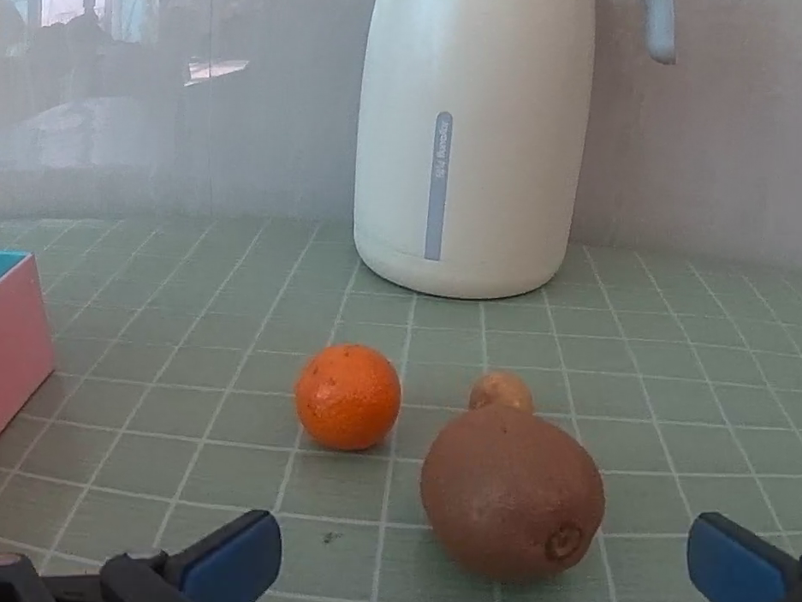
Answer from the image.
the kiwi depth value:
165 mm
the kiwi width, estimated:
56 mm
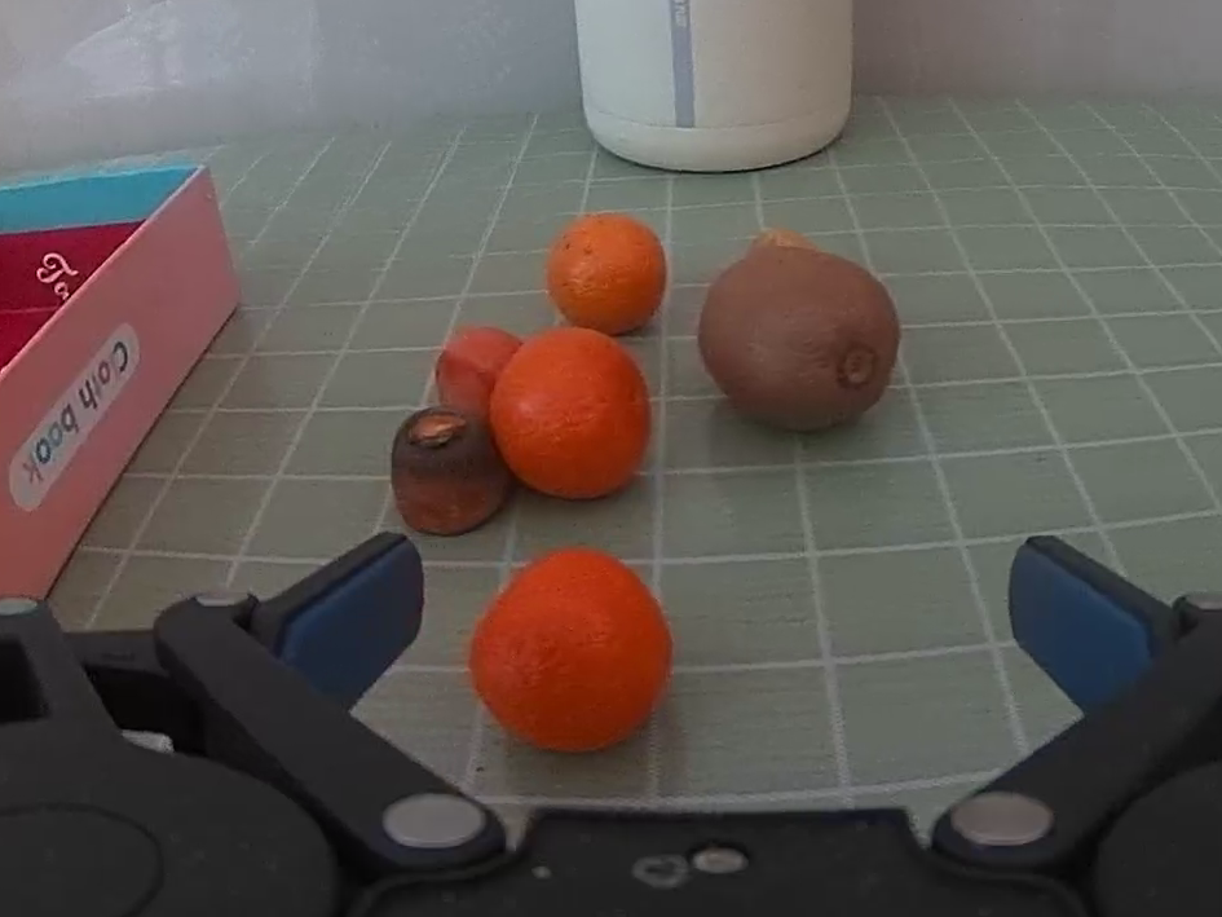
the kiwi depth value:
237 mm
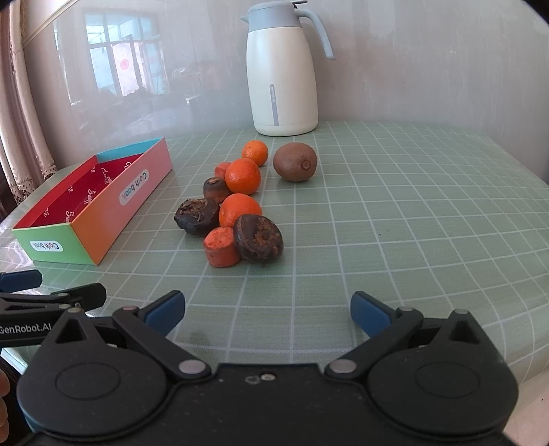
the grey lid depth value:
314 mm
